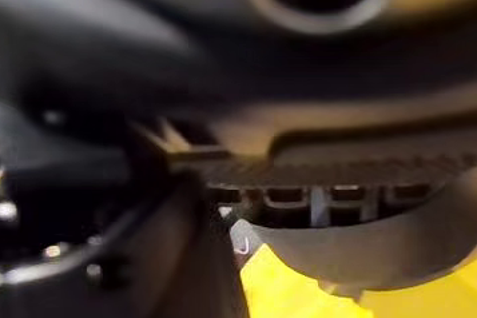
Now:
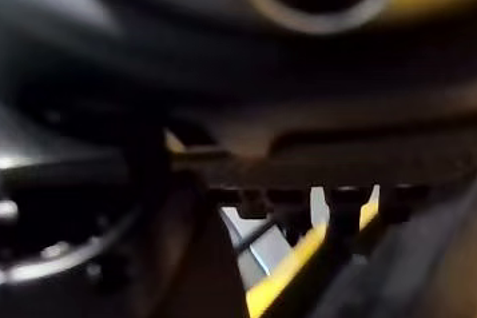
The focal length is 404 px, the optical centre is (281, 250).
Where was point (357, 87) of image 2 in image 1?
on the gripper
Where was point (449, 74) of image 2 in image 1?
on the gripper
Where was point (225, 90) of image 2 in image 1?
on the gripper
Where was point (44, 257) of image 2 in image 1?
on the gripper
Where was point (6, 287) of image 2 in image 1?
on the gripper
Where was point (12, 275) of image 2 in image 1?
on the gripper
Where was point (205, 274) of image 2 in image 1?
on the gripper
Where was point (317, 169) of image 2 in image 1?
on the gripper
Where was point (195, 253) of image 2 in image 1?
on the gripper
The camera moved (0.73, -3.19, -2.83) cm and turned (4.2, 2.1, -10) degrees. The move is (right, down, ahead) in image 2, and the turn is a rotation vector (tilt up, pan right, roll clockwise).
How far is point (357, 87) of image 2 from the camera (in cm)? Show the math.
Same point in image 1: it moves with the camera, so can't triangulate
Depth by eye: about 4.9 cm
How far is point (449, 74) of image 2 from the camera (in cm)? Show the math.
Same point in image 1: it moves with the camera, so can't triangulate
Depth by eye: about 4.8 cm
